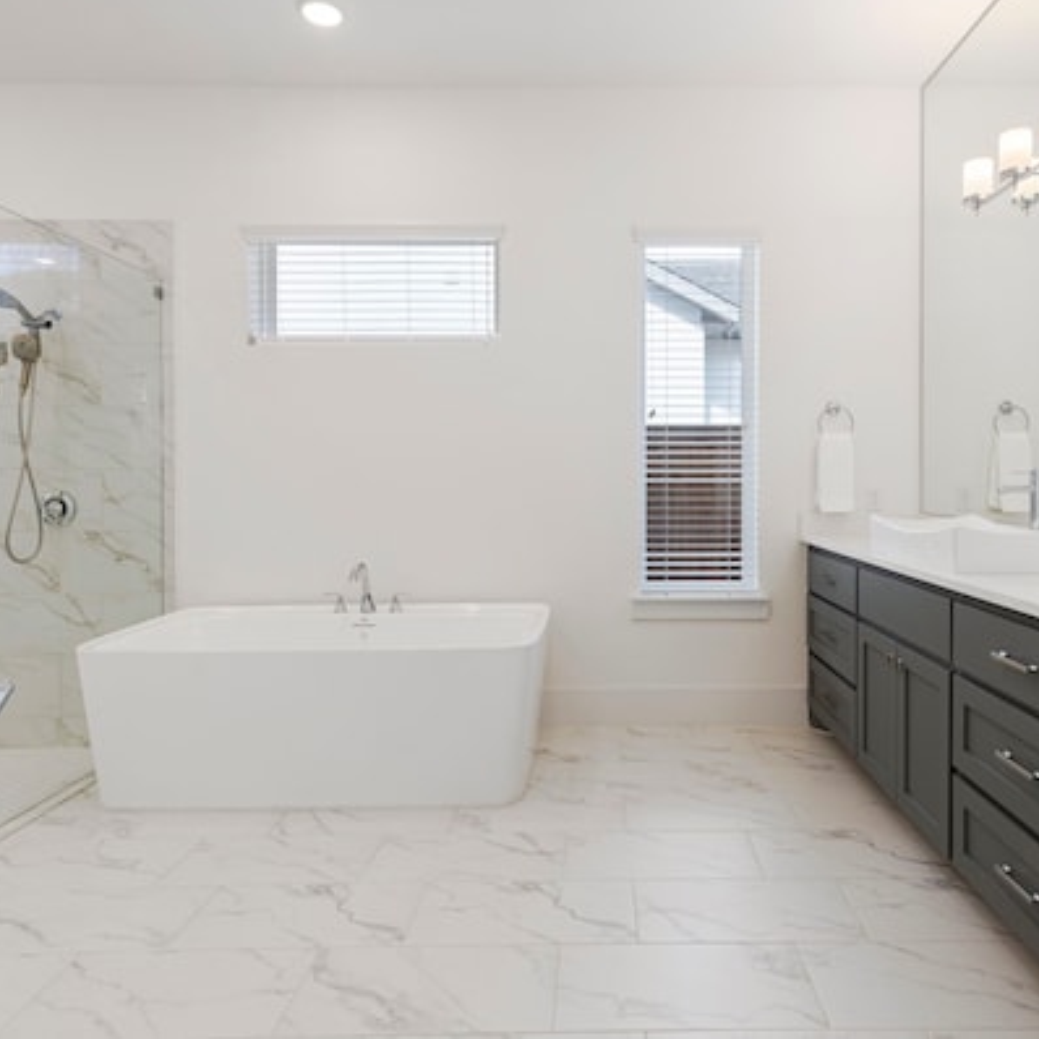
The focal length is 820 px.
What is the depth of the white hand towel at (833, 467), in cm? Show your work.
Edges: (836, 431), (836, 514)
Actual size ≈ 34.9 cm
Size in the image = 514 - 431 = 83 px
Distance from the camera = focal length * actual size / size in the image = 820 * 34.9 / 83 = 344.8 cm
